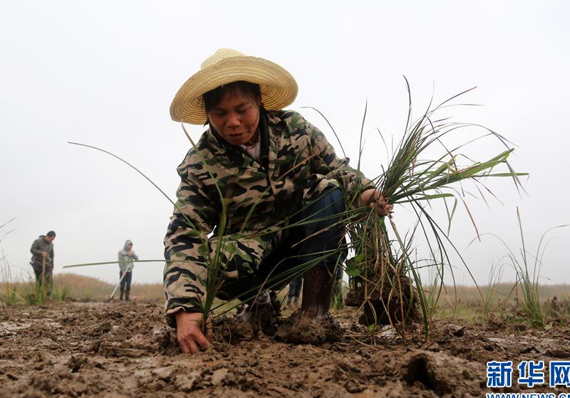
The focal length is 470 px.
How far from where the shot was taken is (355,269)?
2185 millimetres

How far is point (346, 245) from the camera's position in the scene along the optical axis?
2236 millimetres

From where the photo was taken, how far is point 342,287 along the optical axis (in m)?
4.03

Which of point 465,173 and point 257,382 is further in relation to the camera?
point 465,173

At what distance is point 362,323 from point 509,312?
2.58 meters

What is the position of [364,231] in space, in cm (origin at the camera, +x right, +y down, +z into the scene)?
(36, 14, 213)

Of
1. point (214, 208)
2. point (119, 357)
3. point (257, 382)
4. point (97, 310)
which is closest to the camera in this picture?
point (257, 382)

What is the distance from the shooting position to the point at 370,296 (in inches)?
82.9

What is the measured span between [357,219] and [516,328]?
4.61 ft

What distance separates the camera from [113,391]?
139 cm

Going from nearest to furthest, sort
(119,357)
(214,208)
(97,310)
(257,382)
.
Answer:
(257,382) < (119,357) < (214,208) < (97,310)

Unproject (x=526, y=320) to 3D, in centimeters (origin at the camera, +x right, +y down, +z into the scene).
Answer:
(169, 85, 330)

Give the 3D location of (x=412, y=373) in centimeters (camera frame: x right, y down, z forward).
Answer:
(41, 56, 151)

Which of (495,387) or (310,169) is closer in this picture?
(495,387)

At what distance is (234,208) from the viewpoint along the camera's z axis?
2383mm

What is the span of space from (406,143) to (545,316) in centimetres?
194

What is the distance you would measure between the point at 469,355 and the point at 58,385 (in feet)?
4.77

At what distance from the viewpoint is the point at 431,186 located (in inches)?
82.4

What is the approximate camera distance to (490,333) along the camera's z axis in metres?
2.69

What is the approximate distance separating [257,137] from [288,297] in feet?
11.0

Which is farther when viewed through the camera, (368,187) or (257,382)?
(368,187)

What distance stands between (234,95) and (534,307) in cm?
241

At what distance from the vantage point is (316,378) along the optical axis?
1512mm
